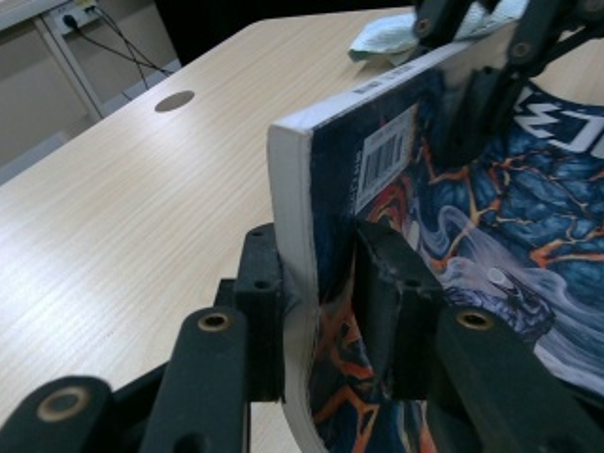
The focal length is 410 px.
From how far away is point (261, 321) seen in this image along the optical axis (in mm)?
75

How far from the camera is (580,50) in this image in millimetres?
334

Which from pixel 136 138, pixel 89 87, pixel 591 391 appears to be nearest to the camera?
pixel 591 391

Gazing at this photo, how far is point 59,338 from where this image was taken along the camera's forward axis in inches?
9.00

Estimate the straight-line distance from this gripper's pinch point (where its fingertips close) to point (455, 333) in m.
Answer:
0.052

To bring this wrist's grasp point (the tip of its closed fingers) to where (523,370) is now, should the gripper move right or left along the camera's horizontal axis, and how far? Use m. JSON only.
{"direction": "right", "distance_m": 0.026}

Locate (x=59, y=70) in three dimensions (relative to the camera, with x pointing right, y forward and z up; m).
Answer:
(-1.064, 1.747, 0.683)

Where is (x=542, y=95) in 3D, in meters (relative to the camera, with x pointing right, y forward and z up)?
(0.166, 0.287, 0.091)

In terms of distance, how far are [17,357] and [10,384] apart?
0.018 metres

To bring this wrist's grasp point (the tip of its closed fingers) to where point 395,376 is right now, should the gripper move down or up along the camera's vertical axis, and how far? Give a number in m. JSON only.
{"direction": "down", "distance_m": 0.021}

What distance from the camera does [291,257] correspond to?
8.7 centimetres

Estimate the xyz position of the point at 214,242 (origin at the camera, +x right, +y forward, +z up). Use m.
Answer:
(-0.057, 0.261, -0.010)

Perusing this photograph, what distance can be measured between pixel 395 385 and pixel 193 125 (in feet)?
1.232

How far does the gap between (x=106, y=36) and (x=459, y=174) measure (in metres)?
2.122

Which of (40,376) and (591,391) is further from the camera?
(40,376)

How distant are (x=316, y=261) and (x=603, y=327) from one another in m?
0.132

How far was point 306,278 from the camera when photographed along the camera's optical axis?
0.087 m

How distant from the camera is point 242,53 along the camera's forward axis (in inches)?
21.48

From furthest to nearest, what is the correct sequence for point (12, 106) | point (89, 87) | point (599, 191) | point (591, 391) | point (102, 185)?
point (89, 87) > point (12, 106) > point (102, 185) > point (599, 191) > point (591, 391)

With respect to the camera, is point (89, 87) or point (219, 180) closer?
point (219, 180)

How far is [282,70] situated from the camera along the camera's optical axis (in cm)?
46.4

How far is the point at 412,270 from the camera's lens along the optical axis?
0.264 feet

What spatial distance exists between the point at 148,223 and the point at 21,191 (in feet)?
0.636

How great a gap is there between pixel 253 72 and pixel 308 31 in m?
0.123

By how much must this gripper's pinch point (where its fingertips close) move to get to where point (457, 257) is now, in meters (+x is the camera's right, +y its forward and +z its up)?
(0.068, 0.081, -0.007)

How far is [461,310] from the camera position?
7.2 cm

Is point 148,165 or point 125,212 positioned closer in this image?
point 125,212
